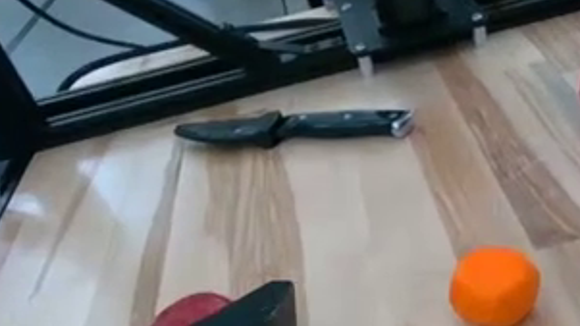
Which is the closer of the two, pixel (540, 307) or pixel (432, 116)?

The nearer one is pixel (540, 307).

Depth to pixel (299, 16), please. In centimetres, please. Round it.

71 cm or so.

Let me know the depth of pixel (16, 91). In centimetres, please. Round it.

Its depth is about 59 cm.

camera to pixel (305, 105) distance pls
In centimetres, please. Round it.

It's roughly 55 cm from the lens.

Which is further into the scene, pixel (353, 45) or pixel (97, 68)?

The more distant is pixel (97, 68).

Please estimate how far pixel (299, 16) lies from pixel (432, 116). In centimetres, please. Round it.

Best guess: 28 cm.

